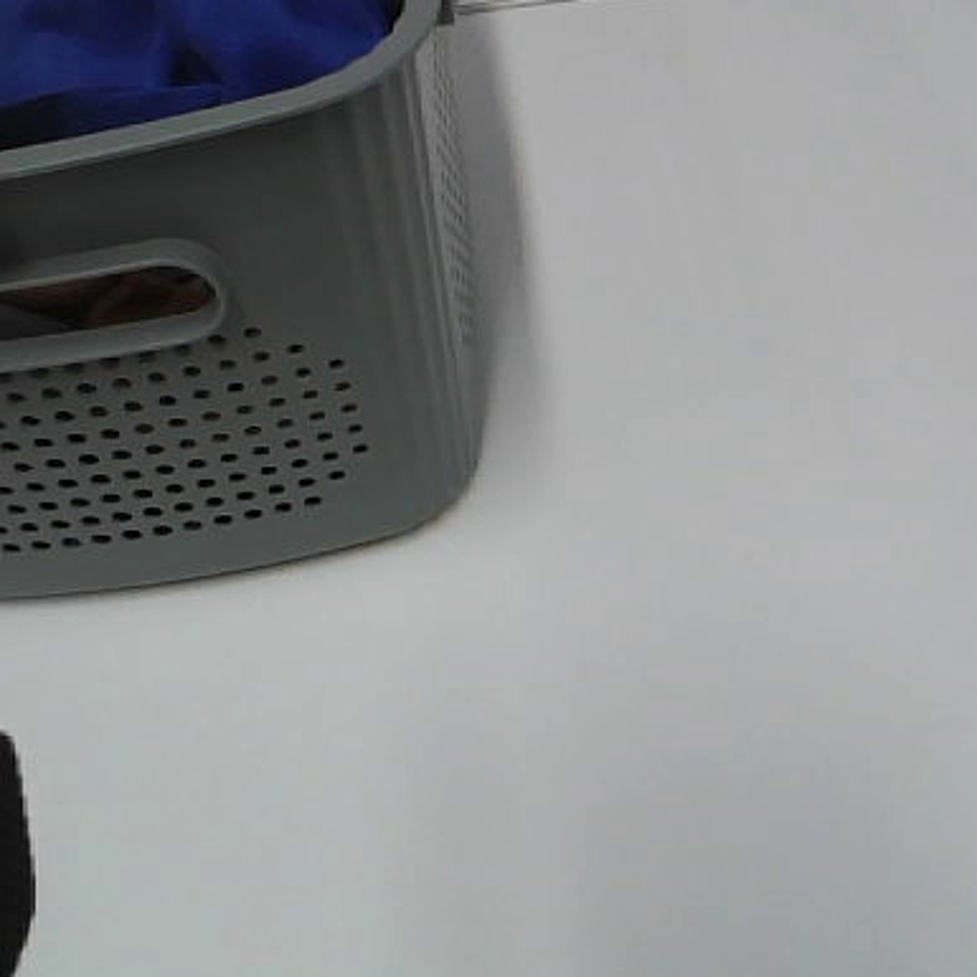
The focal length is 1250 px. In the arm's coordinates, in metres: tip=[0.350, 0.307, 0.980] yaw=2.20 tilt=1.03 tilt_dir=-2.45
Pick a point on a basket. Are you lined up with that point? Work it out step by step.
Basket: at (148, 440)
Where the gripper would land if lowered vertically: below the image
Offset right in the image ≈ -0.126 m
Offset up in the image ≈ 0.198 m
Image right, in the arm's axes = (cos(yaw), sin(yaw)) = (cos(2.20), sin(2.20)) = (-0.589, 0.808)
Image up, in the arm's axes = (-sin(yaw), cos(yaw)) = (-0.808, -0.589)
Move = offset right * image right + offset up * image up = -0.126 * (-0.589, 0.808) + 0.198 * (-0.808, -0.589) = (-0.086, -0.218) m
New position = tip + move = (0.350, 0.307) + (-0.086, -0.218) = (0.264, 0.089) m
Distance to move = sqrt((-0.086)^2 + (-0.218)^2) = 0.234 m
Lined up (within 0.02 m)? 0.234 >= 0.02, so no
